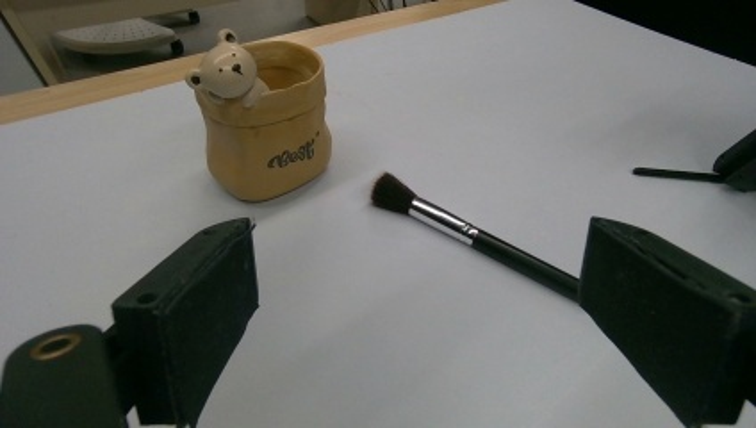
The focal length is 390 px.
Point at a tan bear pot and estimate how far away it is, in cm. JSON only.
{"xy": [268, 125], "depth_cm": 22.1}
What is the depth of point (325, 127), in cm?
26.0
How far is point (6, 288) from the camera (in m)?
0.209
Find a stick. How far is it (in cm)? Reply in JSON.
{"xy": [673, 175], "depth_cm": 29.8}
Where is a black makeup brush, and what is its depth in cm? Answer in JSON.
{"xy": [464, 230], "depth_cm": 23.9}
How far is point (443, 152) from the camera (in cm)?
30.9
